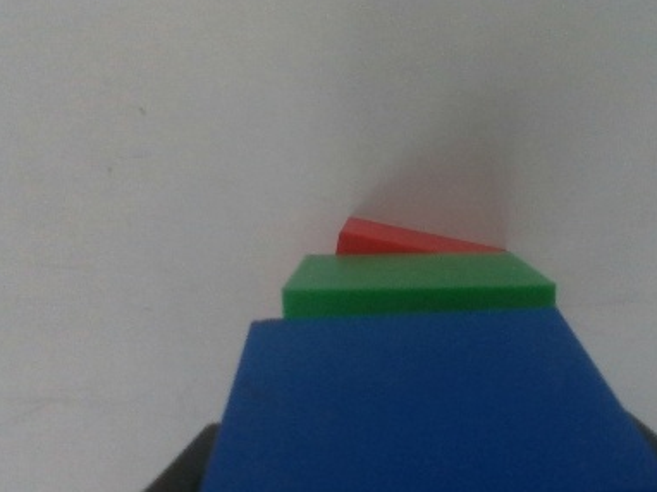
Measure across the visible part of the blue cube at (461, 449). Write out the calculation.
True span ≈ 5.8 cm
Opposite edges: (214, 449), (649, 449)
Span in pixels = 649 − 214 = 435 px
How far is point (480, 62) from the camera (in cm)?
22.9
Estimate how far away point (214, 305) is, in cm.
23.7
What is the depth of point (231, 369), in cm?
24.1
